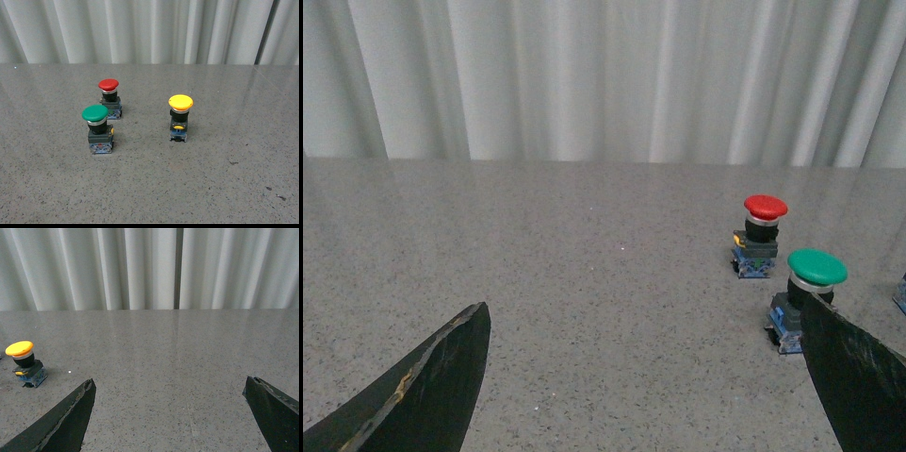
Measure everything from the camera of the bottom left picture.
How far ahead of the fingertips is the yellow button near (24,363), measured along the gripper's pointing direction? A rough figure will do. 17 cm along the approach axis.
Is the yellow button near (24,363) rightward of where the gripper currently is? No
